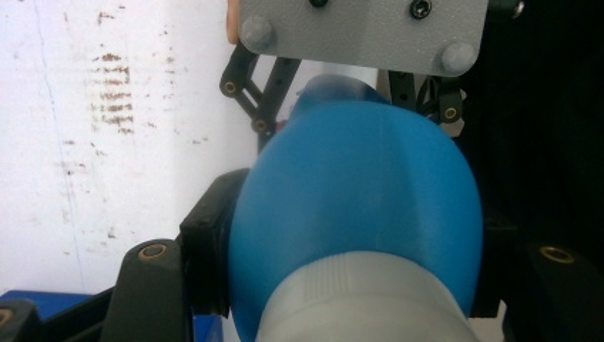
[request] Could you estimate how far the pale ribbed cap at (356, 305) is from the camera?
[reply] 4.8 centimetres.
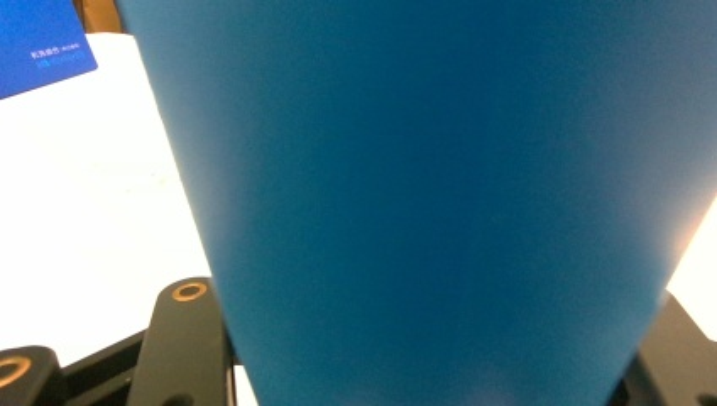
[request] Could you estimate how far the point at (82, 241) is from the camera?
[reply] 17.4 centimetres.
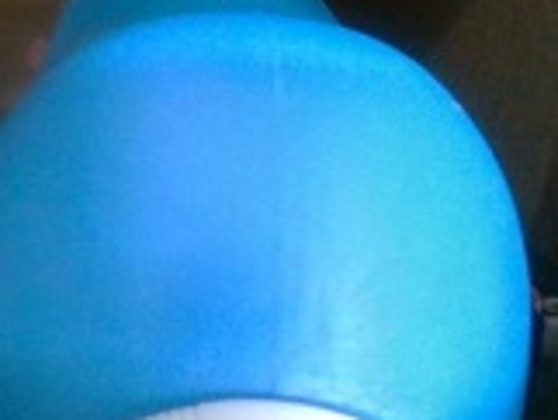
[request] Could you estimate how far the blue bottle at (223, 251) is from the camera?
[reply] 6.3 centimetres.
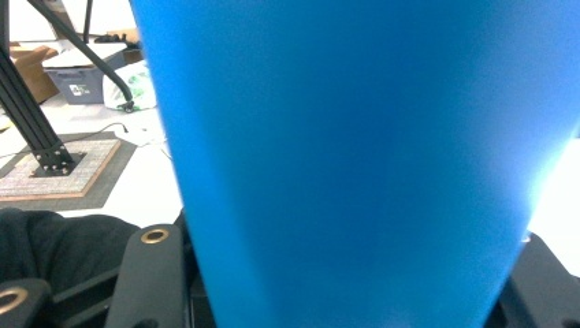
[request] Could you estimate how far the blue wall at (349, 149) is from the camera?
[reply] 4.3 centimetres.
